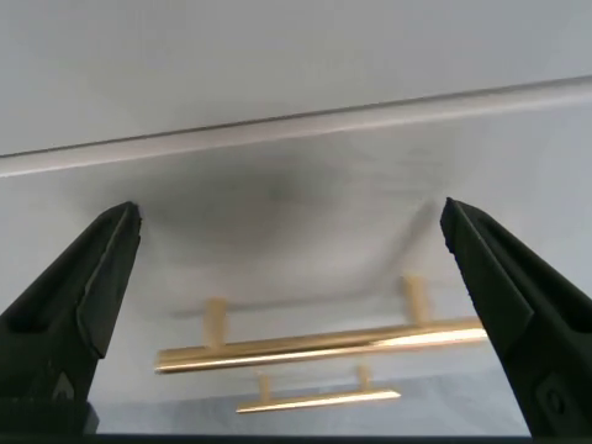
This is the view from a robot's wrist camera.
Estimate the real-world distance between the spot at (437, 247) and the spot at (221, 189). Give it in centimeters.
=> Best guess: 8.5 centimeters.
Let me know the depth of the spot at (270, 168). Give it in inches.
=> Roughly 4.9 inches from the viewpoint.
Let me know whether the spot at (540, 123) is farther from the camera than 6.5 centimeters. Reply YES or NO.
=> YES
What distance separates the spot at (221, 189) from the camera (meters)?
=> Maybe 0.128 meters.
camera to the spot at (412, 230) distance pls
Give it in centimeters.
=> Somewhere near 14.9 centimeters.
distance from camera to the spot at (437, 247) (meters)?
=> Estimated at 0.158 meters.
